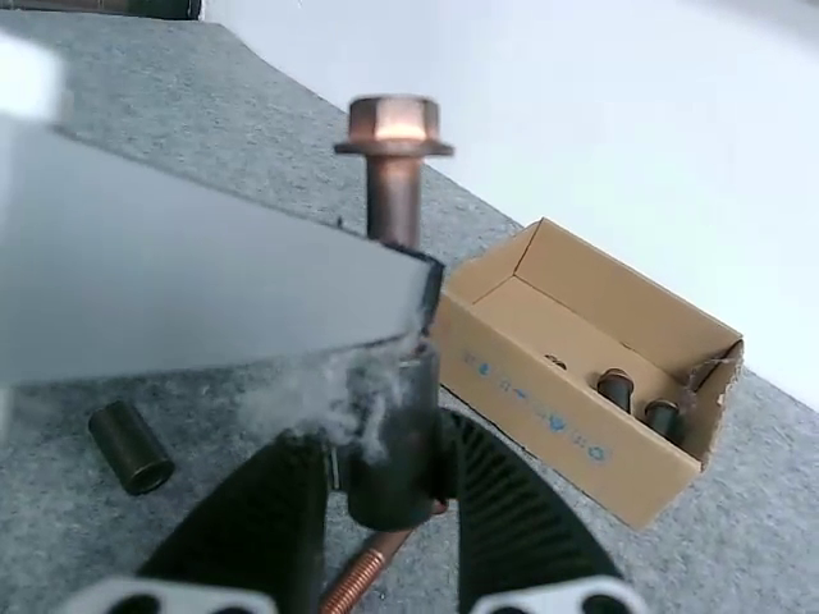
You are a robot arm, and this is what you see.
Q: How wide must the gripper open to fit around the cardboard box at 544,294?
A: The cardboard box at 544,294: about 15.2 centimeters.
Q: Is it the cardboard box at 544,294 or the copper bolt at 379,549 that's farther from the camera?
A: The cardboard box, I'd say.
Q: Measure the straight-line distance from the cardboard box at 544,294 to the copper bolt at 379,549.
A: It comes to 24.7 centimeters.
